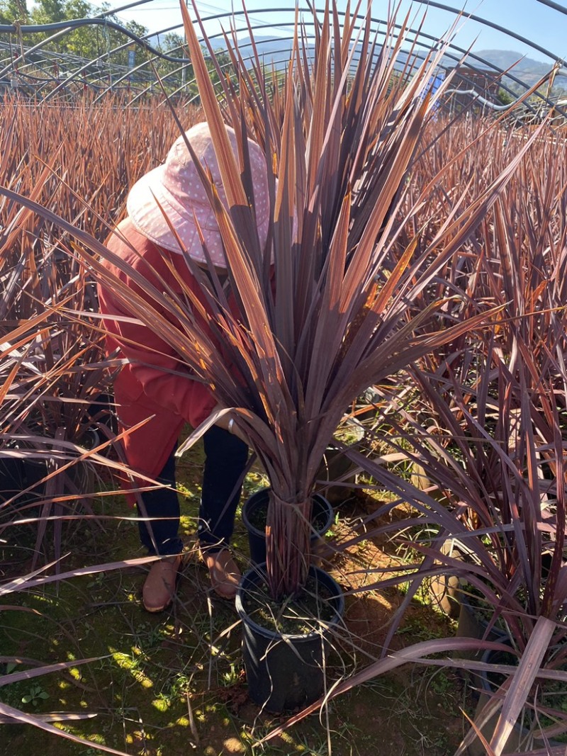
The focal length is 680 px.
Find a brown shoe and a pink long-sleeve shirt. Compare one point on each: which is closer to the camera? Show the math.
Brown shoe: pixel (161, 584), depth ~ 183.2 cm
Pink long-sleeve shirt: pixel (150, 358), depth ~ 149.1 cm
Depths: 149.1 < 183.2
Closer to the camera: pink long-sleeve shirt
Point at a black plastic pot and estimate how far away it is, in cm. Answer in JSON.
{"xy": [285, 653], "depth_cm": 148.1}
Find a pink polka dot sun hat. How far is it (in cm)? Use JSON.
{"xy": [193, 196], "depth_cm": 138.7}
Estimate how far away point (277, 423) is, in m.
1.21
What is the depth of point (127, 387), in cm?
171.2
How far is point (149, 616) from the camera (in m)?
1.81
